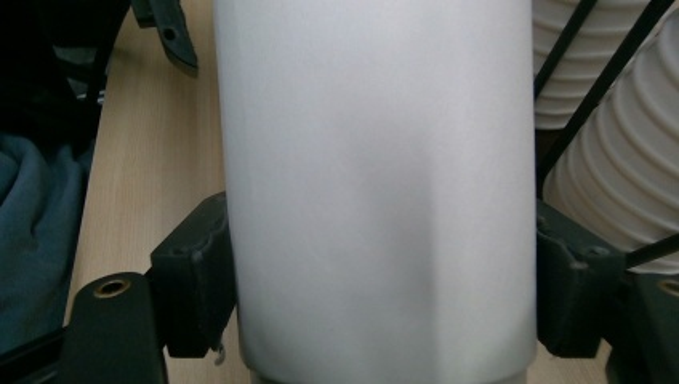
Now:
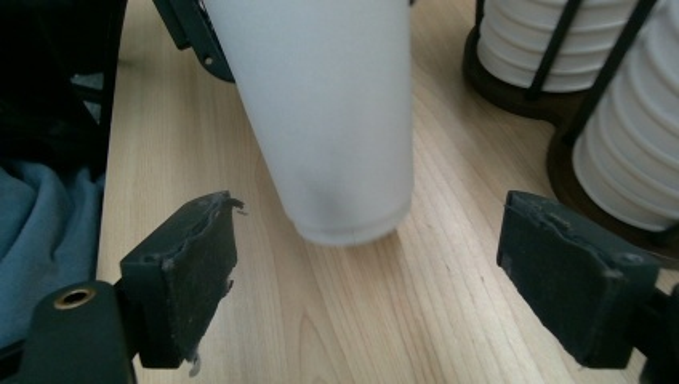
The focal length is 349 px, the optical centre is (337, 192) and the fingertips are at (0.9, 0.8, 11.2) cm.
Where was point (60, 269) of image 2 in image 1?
[39, 245]
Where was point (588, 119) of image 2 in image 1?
[575, 133]
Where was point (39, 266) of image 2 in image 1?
[19, 240]
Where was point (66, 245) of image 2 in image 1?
[46, 221]
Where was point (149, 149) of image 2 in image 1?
[141, 135]
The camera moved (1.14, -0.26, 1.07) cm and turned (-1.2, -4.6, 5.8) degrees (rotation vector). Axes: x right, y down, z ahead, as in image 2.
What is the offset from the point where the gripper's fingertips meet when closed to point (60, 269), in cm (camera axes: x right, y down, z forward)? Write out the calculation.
Same point in image 1: (39, 245)
Lens distortion: small
Without the rotation = (39, 245) rotated by (1.2, 4.6, -5.8) degrees = (91, 261)
Disparity in x = 91 - 60 = 31 px
Pixels from centre = 91 - 337 = -246 px
Depth = (focal length * move right - pixels from centre * move ahead) / disparity = (349 * 1.14 - (-246) * 1.07) / 31 = (397.86 - (-263.22)) / 31 = 661.08 / 31 = 21.3 cm
Right of the camera ~ -17.2 cm
Down from the camera ~ 4.7 cm
Offset = (right, down, depth) - fingertips = (-17.2, 4.7, 21.3) - (0.9, 0.8, 11.2) = (-18.1, 3.9, 10.1) cm
Between the fingers? no
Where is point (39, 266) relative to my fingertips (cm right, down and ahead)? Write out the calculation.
Same point in image 1: (19, 240)
Lens distortion: small
Without the rotation = (19, 240) rotated by (1.2, 4.6, -5.8) degrees = (73, 258)
Disparity in x = 73 - 39 = 34 px
Pixels from centre = 73 - 337 = -264 px
Depth = (focal length * move right - pixels from centre * move ahead) / disparity = (349 * 1.14 - (-264) * 1.07) / 34 = (397.86 - (-282.48)) / 34 = 680.34 / 34 = 20.0 cm
Right of the camera ~ -17.3 cm
Down from the camera ~ 4.3 cm
Offset = (right, down, depth) - fingertips = (-17.3, 4.3, 20.0) - (0.9, 0.8, 11.2) = (-18.2, 3.5, 8.8) cm
Between the fingers? no
